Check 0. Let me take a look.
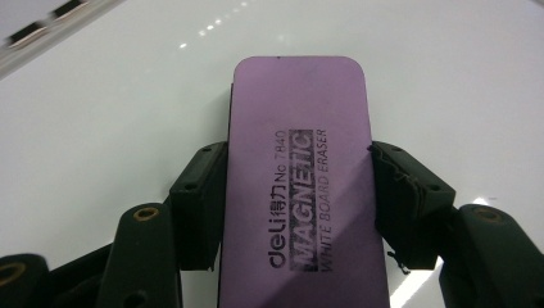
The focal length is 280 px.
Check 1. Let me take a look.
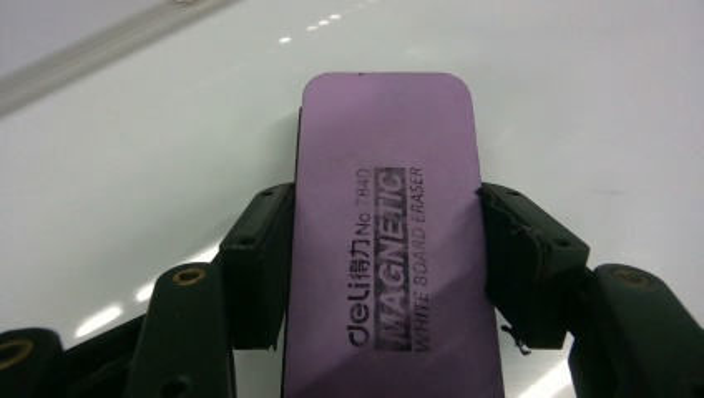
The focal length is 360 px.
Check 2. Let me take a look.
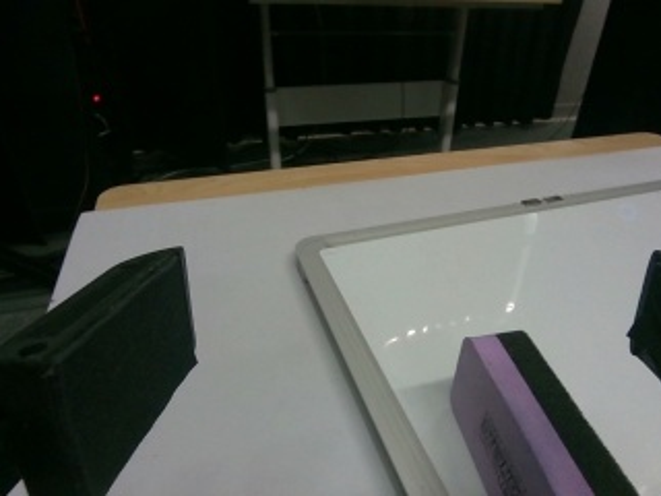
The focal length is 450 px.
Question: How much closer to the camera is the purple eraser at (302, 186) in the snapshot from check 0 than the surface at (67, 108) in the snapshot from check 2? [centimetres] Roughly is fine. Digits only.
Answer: 114

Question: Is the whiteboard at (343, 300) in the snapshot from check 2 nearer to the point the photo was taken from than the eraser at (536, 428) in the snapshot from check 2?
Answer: no

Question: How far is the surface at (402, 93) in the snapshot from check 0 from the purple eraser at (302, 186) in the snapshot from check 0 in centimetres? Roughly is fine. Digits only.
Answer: 9

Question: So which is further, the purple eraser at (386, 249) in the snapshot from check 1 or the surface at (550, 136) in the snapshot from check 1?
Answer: surface at (550, 136) in the snapshot from check 1

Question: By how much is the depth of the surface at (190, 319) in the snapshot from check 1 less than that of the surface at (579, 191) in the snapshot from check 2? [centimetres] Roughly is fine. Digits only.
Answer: 39

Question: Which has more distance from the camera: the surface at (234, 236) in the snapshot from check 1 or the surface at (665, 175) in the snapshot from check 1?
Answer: surface at (665, 175) in the snapshot from check 1

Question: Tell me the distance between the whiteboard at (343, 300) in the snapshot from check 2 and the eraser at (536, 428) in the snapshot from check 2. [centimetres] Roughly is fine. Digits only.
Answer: 16

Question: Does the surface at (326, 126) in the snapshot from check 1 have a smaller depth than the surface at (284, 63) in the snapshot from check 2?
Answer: yes

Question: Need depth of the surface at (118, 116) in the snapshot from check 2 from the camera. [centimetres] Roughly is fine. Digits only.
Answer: 186

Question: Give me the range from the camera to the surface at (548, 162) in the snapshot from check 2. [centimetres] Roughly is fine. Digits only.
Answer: 51

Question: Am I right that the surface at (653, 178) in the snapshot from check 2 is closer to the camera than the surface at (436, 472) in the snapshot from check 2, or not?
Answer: no

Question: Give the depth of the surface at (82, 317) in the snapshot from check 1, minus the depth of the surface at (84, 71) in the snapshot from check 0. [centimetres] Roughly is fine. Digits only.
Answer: -3

